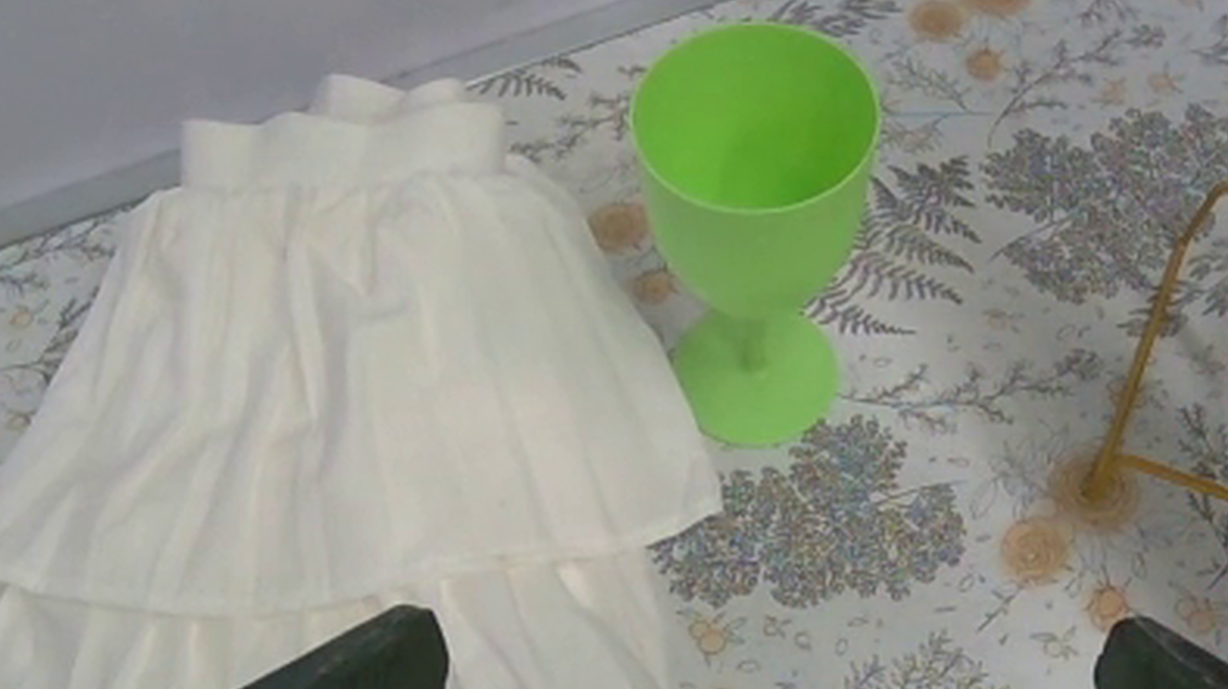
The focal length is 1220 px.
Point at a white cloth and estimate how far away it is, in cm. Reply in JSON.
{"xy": [359, 381], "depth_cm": 47.5}
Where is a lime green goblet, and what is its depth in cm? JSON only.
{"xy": [755, 113], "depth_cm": 44.2}
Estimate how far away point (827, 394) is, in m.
0.544
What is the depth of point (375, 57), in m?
0.624
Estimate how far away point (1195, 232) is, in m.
0.588
